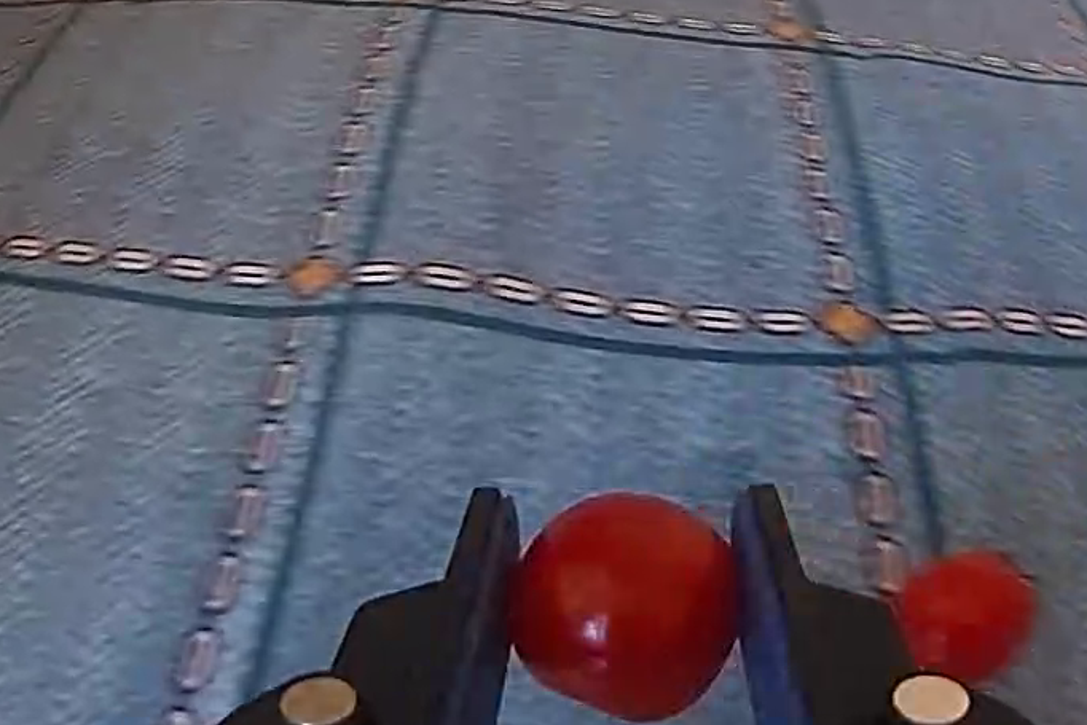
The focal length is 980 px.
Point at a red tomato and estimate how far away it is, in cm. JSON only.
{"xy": [630, 590], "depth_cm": 10.6}
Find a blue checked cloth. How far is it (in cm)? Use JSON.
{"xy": [107, 316], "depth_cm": 20.6}
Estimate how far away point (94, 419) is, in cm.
18.6
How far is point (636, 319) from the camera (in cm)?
22.6
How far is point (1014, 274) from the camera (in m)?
0.249
